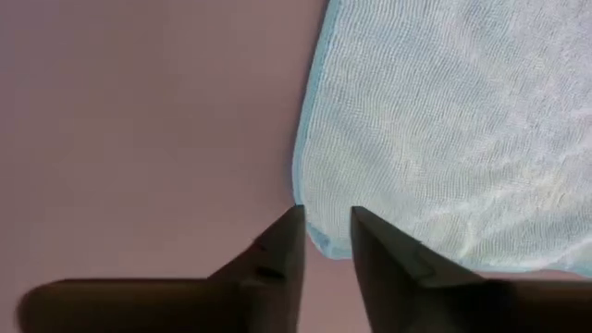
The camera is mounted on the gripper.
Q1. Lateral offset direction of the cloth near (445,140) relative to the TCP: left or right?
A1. Relative to the end effector, the cloth near (445,140) falls on the right.

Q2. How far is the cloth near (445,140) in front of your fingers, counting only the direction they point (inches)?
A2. Only counting the approach direction, the cloth near (445,140) is forward of the fingertip plane by 4.2 in.

